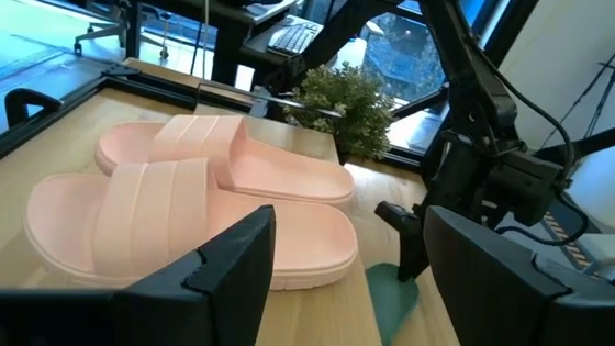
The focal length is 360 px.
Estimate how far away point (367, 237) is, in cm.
58.7
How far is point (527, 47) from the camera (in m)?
2.783
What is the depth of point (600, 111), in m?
2.988
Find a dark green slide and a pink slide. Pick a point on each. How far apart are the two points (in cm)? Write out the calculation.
Dark green slide: pixel (392, 293), depth ≈ 48.9 cm
Pink slide: pixel (112, 226), depth ≈ 22.5 cm
Offset across the image ≈ 27.9 cm
Depth offset = 48.9 - 22.5 = 26.4 cm
Distance = sqrt(offset across the image^2 + depth offset^2) = sqrt(27.9^2 + 26.4^2) = 38.4 cm
